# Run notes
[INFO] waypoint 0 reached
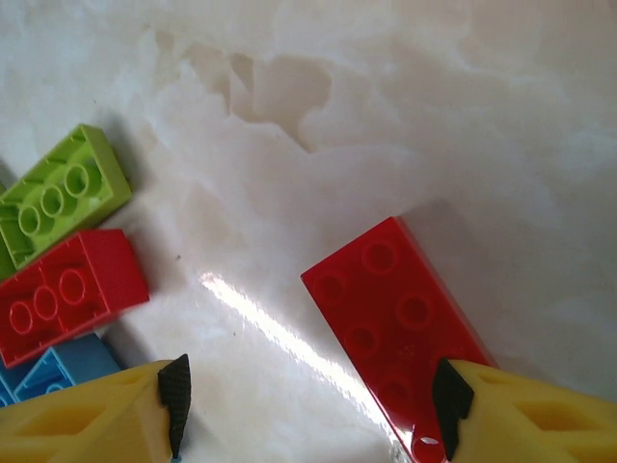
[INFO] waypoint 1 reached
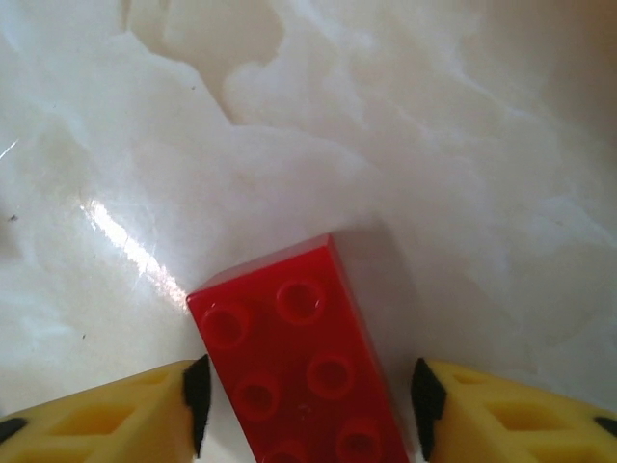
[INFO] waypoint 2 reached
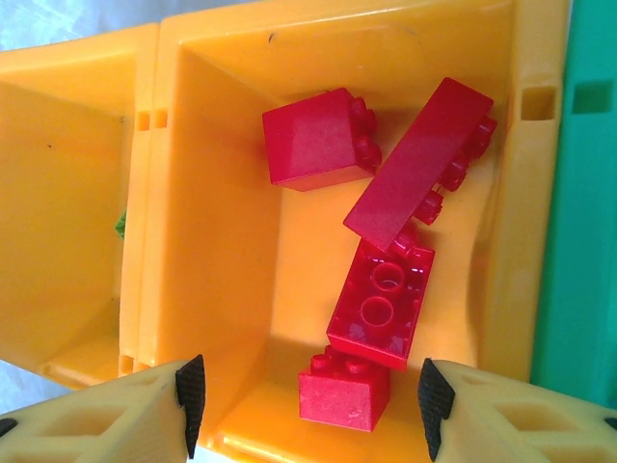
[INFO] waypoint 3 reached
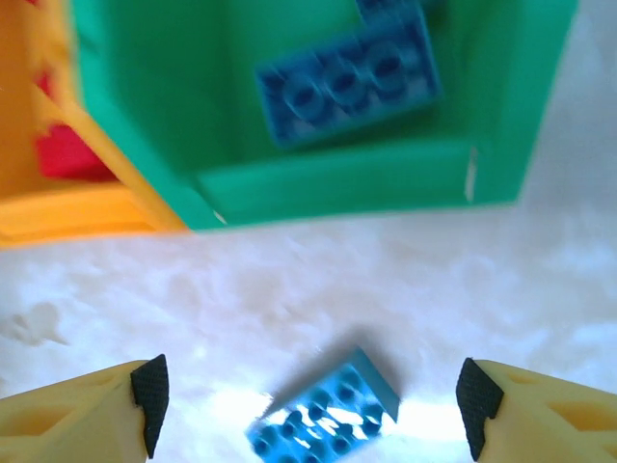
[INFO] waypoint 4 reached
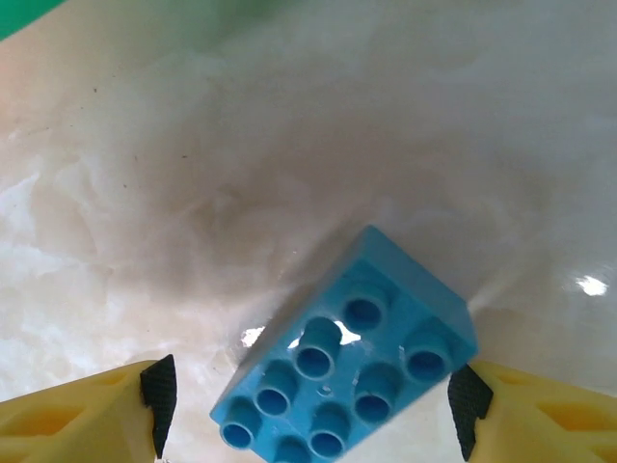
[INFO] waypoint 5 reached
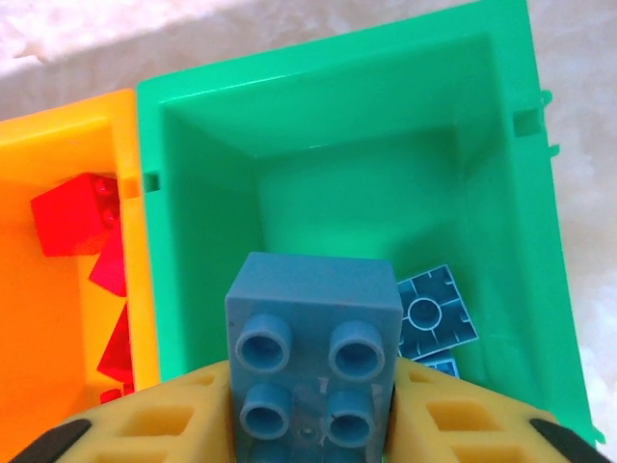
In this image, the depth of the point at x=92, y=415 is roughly 6 cm.
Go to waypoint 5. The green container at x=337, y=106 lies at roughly 14 cm from the camera.
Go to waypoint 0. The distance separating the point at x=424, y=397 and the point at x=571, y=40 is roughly 10 cm.
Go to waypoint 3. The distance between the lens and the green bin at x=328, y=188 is 13 cm.
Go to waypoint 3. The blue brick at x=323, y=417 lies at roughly 16 cm from the camera.
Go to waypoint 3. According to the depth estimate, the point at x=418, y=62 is 13 cm from the camera.
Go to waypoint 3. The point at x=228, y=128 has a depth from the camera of 17 cm.
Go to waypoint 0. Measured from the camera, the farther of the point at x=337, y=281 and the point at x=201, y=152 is the point at x=201, y=152.
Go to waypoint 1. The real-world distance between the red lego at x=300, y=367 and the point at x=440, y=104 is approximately 7 cm.
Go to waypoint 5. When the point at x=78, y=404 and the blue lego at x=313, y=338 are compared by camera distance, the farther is the point at x=78, y=404.
